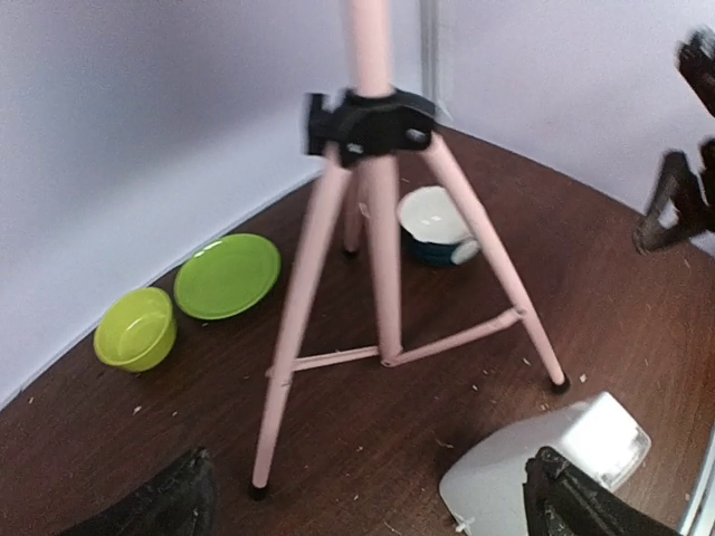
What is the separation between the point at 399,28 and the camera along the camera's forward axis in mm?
627

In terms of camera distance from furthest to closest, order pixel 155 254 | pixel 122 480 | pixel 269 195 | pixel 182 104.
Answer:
pixel 269 195, pixel 155 254, pixel 182 104, pixel 122 480

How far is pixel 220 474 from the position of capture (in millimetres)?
320

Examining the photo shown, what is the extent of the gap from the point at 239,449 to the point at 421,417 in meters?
0.185

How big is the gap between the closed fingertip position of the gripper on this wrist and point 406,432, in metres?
0.267

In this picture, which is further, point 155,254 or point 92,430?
point 155,254

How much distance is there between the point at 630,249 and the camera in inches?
18.50

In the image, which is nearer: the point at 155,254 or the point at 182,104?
the point at 182,104

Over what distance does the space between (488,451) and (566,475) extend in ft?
0.689

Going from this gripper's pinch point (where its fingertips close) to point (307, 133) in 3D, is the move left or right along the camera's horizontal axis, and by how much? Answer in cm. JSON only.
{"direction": "left", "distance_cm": 3.1}

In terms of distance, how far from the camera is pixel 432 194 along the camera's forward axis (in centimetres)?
49.0

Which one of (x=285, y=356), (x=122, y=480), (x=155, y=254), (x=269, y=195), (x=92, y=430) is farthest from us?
(x=269, y=195)

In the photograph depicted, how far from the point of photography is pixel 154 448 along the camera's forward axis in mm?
337

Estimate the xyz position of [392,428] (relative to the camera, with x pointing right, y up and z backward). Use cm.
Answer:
(2.4, -14.4, -34.4)

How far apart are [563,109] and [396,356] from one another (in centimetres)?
57.1

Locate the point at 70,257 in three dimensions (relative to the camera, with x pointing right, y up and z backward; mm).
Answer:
(-410, 30, -408)

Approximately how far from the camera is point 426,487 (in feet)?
0.990

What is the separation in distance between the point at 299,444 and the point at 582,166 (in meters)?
0.679

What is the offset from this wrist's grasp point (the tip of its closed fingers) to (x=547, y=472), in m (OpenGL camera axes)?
(0.045, 0.004, 0.013)

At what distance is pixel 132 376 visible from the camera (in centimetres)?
39.8

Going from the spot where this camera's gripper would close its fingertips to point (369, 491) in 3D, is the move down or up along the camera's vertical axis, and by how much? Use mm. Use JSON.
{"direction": "down", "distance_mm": 139}

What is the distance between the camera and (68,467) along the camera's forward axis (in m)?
0.314

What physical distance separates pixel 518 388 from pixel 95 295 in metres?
0.579

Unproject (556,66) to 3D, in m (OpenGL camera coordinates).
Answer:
(0.340, 0.382, -0.543)

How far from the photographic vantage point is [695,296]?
1.311 feet

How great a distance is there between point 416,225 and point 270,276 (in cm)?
20.0

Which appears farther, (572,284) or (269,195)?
(269,195)
